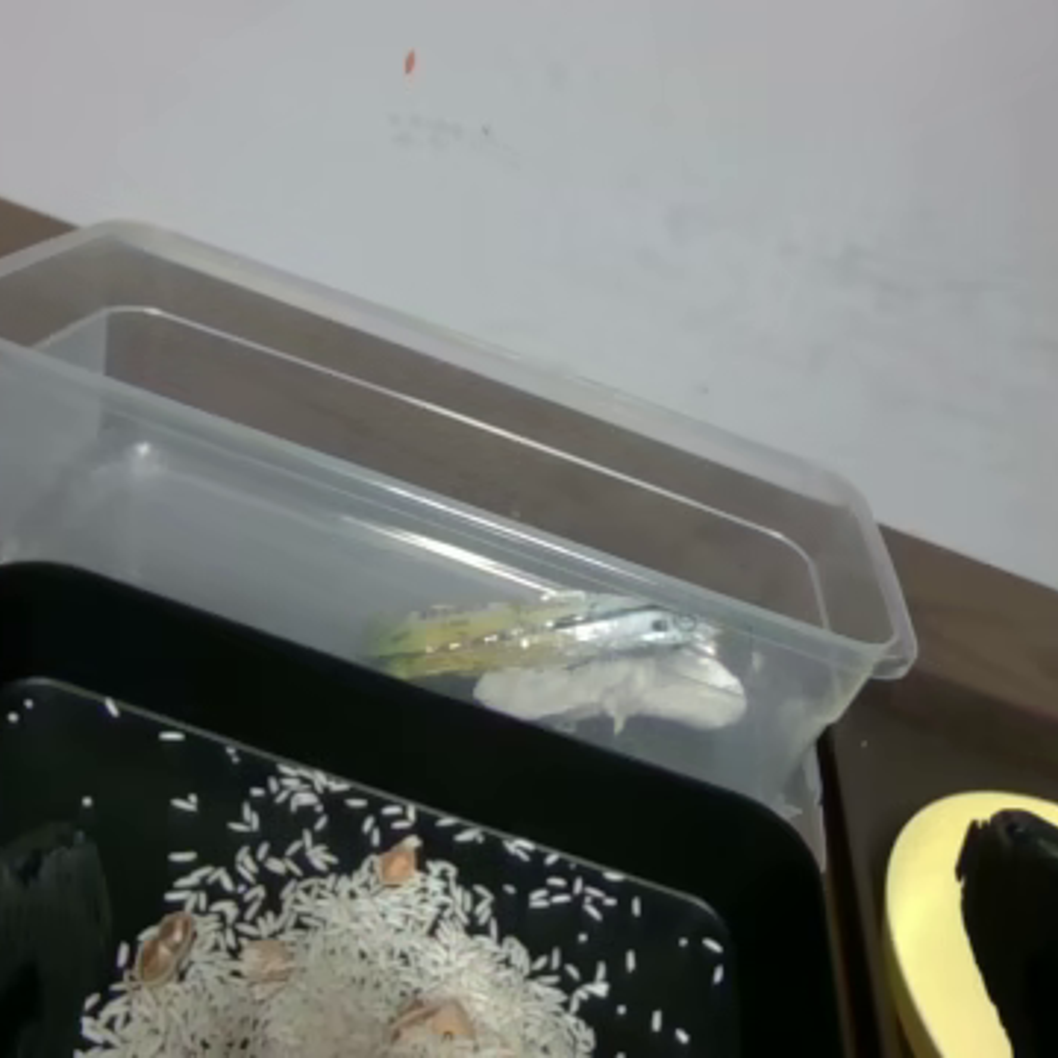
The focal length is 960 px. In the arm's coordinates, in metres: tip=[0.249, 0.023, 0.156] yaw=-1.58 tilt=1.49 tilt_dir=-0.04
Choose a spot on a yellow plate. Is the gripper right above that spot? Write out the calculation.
Yellow plate: pixel (947, 1015)
Spot straight below the gripper: below the picture
Error right in the picture ≈ 0.193 m
Error up in the picture ≈ 0.113 m
Picture right, in the arm's axes = (cos(yaw), sin(yaw)) = (cos(-1.58), sin(-1.58)) = (-0.009, -1.000)
Picture up, in the arm's axes = (-sin(yaw), cos(yaw)) = (1.000, -0.009)
Move = error right × picture right + error up × picture up = 0.193 × (-0.009, -1.000) + 0.113 × (1.000, -0.009) = (0.111, -0.194) m
Goal = tip + move = (0.249, 0.023) + (0.111, -0.194) = (0.360, -0.171) m
Length of the move = √(0.111² + (-0.194)²) = 0.224 m
Lined up (within 0.02 m)? 0.224 ≥ 0.02, so no
